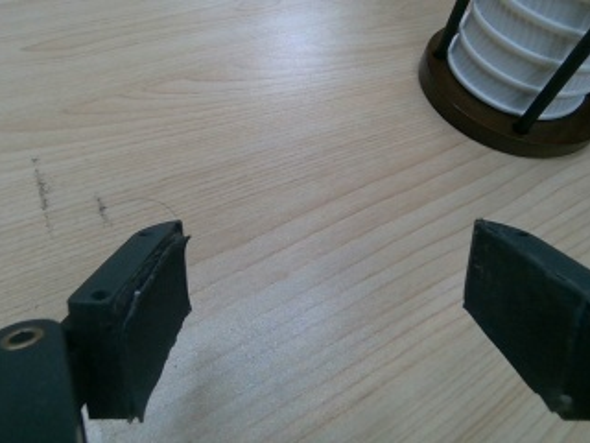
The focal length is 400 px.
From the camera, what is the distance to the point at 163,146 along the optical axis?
0.187m

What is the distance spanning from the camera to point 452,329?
157 mm

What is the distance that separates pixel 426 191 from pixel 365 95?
6.9cm

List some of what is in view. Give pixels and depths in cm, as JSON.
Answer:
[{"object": "holder", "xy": [513, 120], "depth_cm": 21.1}]

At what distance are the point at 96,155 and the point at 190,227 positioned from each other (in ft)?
0.193

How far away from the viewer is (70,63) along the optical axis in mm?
210

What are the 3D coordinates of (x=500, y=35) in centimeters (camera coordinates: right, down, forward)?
(9.8, -8.8, 19.2)

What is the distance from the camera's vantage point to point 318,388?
0.456 ft

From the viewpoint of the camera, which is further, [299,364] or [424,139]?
[424,139]

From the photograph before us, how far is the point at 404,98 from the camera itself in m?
0.227

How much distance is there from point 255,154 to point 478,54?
126mm

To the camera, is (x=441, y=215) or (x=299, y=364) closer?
(x=299, y=364)

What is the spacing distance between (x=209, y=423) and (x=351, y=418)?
0.047 metres

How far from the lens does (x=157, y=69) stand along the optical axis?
0.216 m

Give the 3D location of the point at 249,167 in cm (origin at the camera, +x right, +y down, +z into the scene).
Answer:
(-2.1, -2.5, 18.7)

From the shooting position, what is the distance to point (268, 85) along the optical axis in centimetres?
21.9

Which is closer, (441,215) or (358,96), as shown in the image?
(441,215)

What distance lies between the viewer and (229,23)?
246 mm
